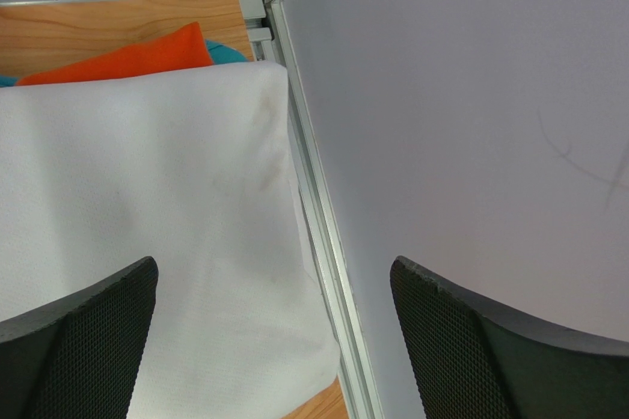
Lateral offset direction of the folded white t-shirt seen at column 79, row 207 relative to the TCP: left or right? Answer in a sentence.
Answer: To grasp the folded white t-shirt seen at column 79, row 207, the jaws have to slide left.
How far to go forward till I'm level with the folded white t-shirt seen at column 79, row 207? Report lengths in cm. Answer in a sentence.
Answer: Moving straight along its axis, the tool tip reaches the level of the folded white t-shirt seen at column 79, row 207 after 3.5 cm.
